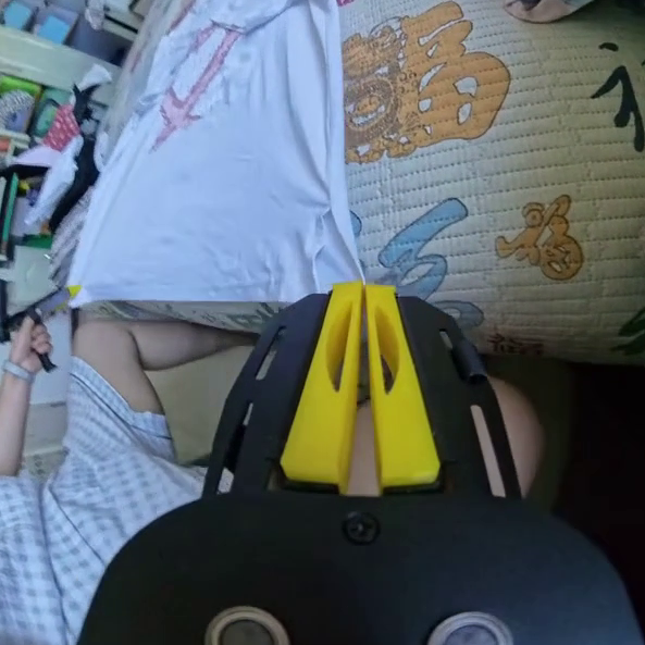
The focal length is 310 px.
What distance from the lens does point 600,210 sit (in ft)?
0.411

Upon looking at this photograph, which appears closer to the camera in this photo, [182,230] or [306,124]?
[306,124]

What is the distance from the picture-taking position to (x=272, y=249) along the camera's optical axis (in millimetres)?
271

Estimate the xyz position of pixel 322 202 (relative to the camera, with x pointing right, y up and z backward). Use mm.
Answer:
(-2, 93, -229)

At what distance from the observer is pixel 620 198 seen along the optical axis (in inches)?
4.58

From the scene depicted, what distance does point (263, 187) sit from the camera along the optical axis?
27.0 centimetres

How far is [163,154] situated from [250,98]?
0.647ft

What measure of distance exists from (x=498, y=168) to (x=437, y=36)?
135 mm

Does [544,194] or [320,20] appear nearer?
[544,194]

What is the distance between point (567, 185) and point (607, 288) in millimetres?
70

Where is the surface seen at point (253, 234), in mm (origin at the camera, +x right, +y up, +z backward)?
(-67, 82, -282)

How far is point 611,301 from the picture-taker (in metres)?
0.137

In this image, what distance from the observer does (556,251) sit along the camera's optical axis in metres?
0.146

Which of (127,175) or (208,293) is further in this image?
(127,175)

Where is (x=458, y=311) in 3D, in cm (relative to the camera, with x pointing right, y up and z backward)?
(9.6, 0.7, -20.3)

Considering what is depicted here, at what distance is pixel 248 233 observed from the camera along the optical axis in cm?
28.7

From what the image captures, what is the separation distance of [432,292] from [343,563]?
18.6cm

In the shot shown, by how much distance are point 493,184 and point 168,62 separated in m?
0.689

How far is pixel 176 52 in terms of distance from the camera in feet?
1.424

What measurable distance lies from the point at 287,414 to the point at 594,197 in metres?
0.202

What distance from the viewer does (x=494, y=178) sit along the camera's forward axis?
0.525 feet

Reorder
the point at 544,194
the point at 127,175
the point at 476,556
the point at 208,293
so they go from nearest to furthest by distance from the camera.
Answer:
the point at 476,556, the point at 544,194, the point at 208,293, the point at 127,175

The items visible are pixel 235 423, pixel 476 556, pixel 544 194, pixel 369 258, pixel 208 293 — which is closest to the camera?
pixel 476 556
